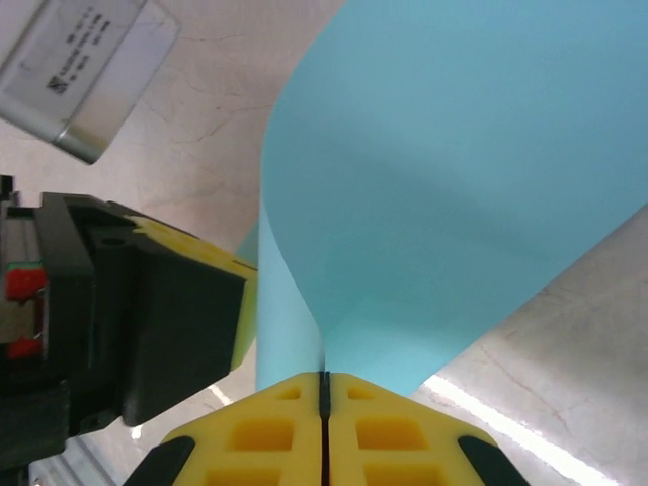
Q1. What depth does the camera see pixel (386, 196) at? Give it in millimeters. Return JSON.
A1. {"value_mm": 153}

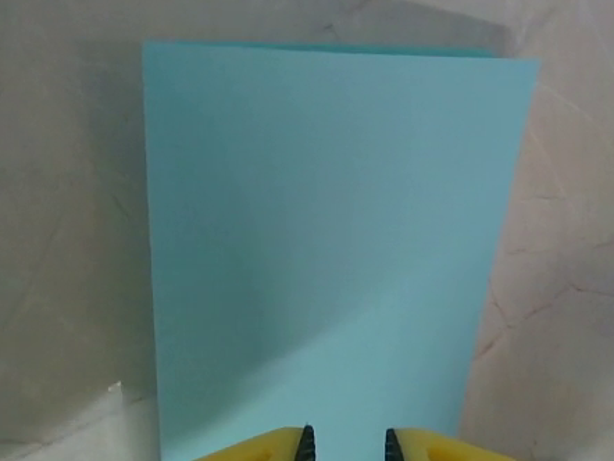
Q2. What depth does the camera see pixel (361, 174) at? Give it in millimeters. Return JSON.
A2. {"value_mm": 112}

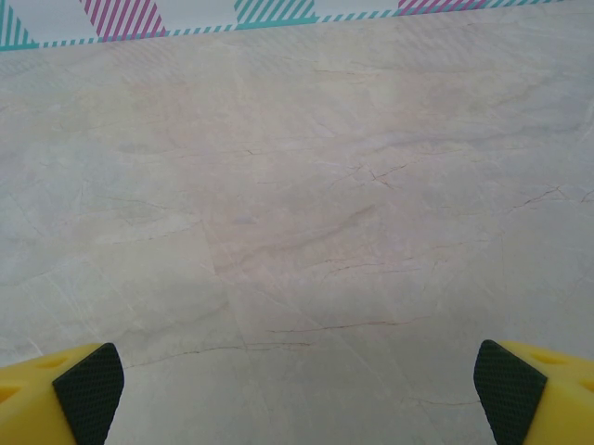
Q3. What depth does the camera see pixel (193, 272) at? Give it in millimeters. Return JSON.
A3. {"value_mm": 197}

